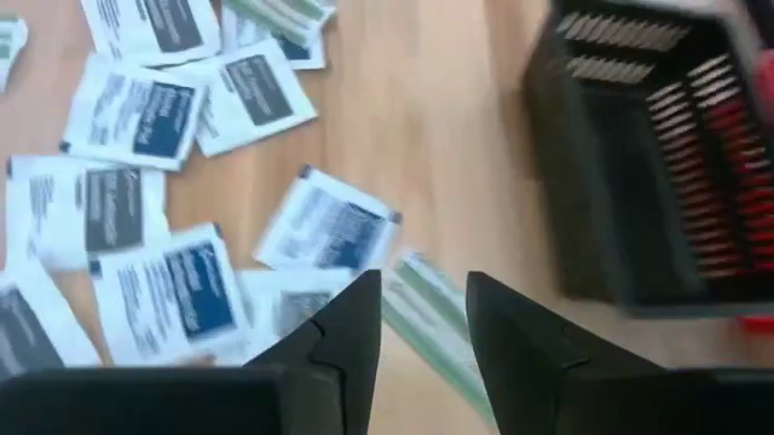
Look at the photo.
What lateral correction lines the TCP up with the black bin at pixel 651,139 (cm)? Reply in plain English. Approximately 15.0 centimeters to the right.
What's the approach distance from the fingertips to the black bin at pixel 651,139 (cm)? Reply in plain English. The black bin at pixel 651,139: 14.4 centimeters.
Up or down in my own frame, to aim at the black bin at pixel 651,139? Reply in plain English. I'd say up.
